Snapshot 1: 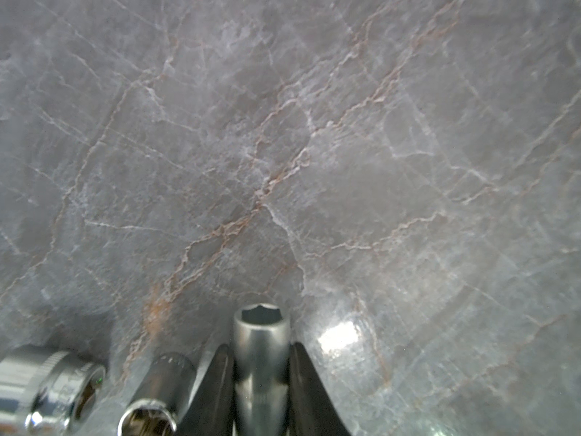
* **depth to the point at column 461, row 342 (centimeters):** 11.7
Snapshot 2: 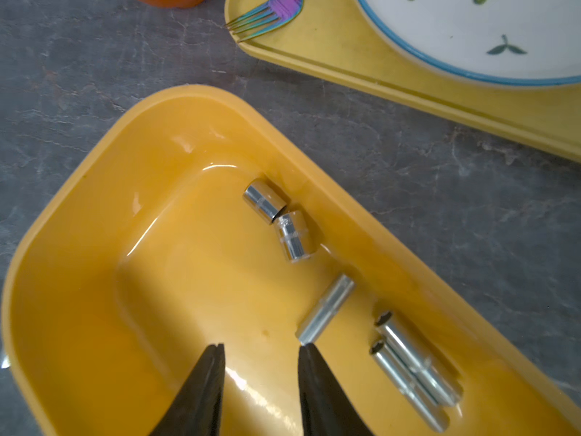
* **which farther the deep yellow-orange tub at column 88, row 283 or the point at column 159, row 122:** deep yellow-orange tub at column 88, row 283
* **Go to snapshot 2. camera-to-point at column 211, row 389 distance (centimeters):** 7.1
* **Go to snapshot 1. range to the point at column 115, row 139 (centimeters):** 8.9
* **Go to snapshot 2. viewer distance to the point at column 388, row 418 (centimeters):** 14.6
